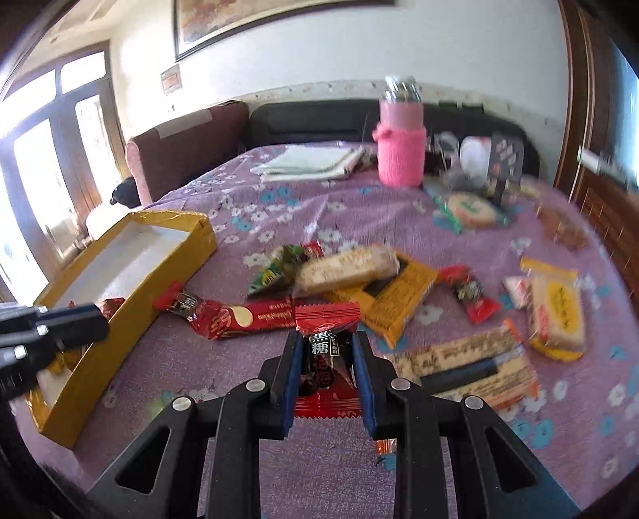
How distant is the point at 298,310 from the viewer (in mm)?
133

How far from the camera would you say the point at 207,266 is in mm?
264

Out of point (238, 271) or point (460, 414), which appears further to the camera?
point (238, 271)

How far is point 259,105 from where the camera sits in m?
1.597

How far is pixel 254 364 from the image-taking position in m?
0.168

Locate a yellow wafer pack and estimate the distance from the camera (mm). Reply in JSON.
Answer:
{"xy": [393, 296], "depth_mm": 186}

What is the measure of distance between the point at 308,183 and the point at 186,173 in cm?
127.9

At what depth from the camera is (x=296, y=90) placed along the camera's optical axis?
1452 millimetres

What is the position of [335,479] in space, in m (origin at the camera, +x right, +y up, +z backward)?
(0.008, -0.126, -0.100)

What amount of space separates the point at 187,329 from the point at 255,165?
0.445 m

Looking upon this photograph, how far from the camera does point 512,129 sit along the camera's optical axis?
0.932 meters

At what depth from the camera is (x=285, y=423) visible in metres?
0.063

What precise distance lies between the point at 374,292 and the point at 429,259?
0.089 metres

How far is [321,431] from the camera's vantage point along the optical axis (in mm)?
127

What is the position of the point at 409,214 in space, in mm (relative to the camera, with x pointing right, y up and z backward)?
(114, 59, -299)

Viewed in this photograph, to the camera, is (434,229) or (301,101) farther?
(301,101)

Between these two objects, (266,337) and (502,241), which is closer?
(266,337)

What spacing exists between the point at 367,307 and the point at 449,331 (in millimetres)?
72

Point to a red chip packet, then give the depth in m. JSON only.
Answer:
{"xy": [239, 318], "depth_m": 0.190}
